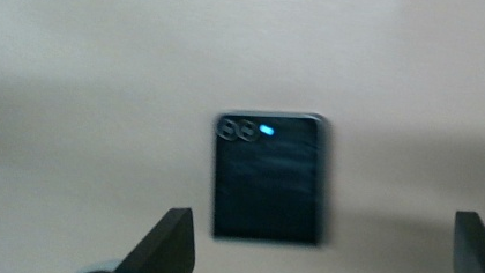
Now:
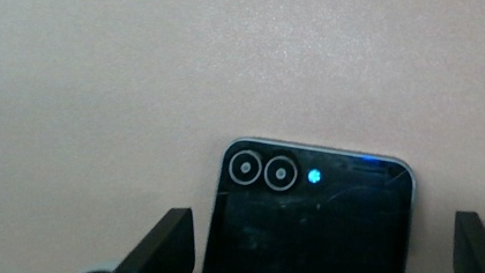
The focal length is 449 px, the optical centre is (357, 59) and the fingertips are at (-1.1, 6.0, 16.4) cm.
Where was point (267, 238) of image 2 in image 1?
[250, 180]
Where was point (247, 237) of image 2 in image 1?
[236, 180]
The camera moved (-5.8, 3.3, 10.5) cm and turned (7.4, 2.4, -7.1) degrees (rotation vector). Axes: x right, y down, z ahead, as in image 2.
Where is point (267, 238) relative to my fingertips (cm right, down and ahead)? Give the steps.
Match in image 1: (250, 180)
Lens distortion: small
With the camera's turn undone = (250, 180) rotated by (-7.4, -2.4, 7.1) degrees = (206, 230)
Parallax in x = 206 − 267 = -61 px
Pixels from centre = 206 − 357 = -151 px
Depth = (focal length × move right − pixels from centre × move ahead) / parallax = (449 × (-5.8) − (-151) × 10.5) / (-61) = (-2604.2 − (-1585.5)) / (-61) = -1018.7 / (-61) = 16.7 cm
Right of the camera = (x − centre x) × depth / focal length = (267 − 357) × 16.7 / 449 = -3.3 cm
Down from the camera = (y − centre y) × depth / focal length = (238 − 59) × 16.7 / 449 = 6.7 cm
Offset = (right, down, depth) − fingertips = (-3.3, 6.7, 16.7) − (-1.1, 6.0, 16.4) = (-2.2, 0.7, 0.3) cm
Is that point where the fingertips would close? maybe
